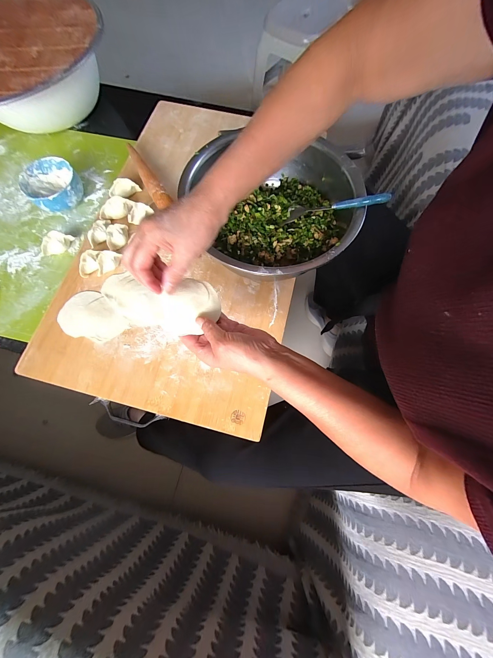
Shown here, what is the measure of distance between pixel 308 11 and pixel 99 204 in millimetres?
1049

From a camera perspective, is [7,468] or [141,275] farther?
[7,468]

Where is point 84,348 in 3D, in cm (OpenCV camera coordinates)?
(-26.6, 3.1, 40.1)

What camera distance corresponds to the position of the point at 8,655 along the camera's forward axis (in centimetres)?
29.8

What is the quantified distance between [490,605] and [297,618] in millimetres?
321

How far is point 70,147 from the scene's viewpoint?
1.836ft

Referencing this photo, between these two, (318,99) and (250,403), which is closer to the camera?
(318,99)

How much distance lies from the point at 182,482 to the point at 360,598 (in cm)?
50.7

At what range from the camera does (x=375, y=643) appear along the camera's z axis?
0.337 metres

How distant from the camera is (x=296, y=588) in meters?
0.494

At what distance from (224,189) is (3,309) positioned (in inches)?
18.48

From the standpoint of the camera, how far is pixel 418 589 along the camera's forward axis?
1.117 ft

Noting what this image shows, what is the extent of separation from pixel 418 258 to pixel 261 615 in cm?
65.3

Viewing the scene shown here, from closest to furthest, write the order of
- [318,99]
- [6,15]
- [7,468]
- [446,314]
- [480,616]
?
[446,314]
[318,99]
[480,616]
[6,15]
[7,468]

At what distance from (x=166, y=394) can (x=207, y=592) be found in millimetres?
408

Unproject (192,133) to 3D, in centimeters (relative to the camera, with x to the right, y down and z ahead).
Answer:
(-12.1, -44.0, 55.1)

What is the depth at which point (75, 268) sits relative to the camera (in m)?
0.443

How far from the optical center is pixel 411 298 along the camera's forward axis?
0.785 ft

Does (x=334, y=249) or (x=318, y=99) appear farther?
(x=334, y=249)

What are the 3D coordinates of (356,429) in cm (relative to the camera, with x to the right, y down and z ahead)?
(11.9, 10.9, 26.5)

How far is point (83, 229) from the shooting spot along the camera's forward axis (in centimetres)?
49.5

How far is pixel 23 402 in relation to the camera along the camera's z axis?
2.413 ft

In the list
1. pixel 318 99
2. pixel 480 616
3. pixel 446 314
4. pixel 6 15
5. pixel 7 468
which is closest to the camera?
pixel 446 314
